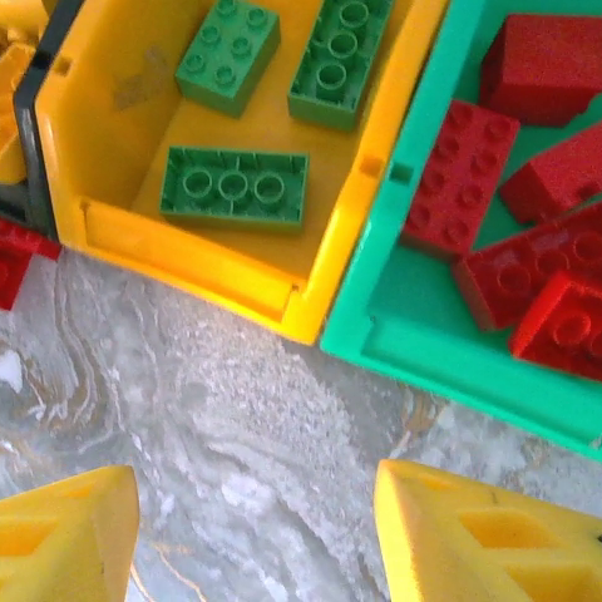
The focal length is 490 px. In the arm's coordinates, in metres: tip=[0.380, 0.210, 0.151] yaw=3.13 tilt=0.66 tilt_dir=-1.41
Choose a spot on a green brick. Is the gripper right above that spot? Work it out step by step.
Green brick: at (226, 62)
Spot straight below the gripper: (295, 438)
Gap right in the picture ≈ -0.024 m
Gap up in the picture ≈ 0.172 m
Picture right, in the arm's axes = (cos(yaw), sin(yaw)) = (cos(3.13), sin(3.13)) = (-1.000, 0.012)
Picture up, in the arm's axes = (-sin(yaw), cos(yaw)) = (-0.012, -1.000)
Move = gap right · picture right + gap up · picture up = -0.024 · (-1.000, 0.012) + 0.172 · (-0.012, -1.000) = (0.022, -0.172) m
New position = tip + move = (0.380, 0.210) + (0.022, -0.172) = (0.402, 0.038) m
Length of the move = √(0.022² + (-0.172)²) = 0.173 m
Lined up (within 0.02 m)? 0.173 ≥ 0.02, so no
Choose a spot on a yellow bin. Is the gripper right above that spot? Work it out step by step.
Yellow bin: at (112, 107)
Spot straight below the gripper: (295, 438)
Gap right in the picture ≈ -0.067 m
Gap up in the picture ≈ 0.135 m
Picture right, in the arm's axes = (cos(yaw), sin(yaw)) = (cos(3.13), sin(3.13)) = (-1.000, 0.012)
Picture up, in the arm's axes = (-sin(yaw), cos(yaw)) = (-0.012, -1.000)
Move = gap right · picture right + gap up · picture up = -0.067 · (-1.000, 0.012) + 0.135 · (-0.012, -1.000) = (0.065, -0.136) m
New position = tip + move = (0.380, 0.210) + (0.065, -0.136) = (0.445, 0.074) m
Length of the move = √(0.065² + (-0.136)²) = 0.151 m
Lined up (within 0.02 m)? 0.151 ≥ 0.02, so no
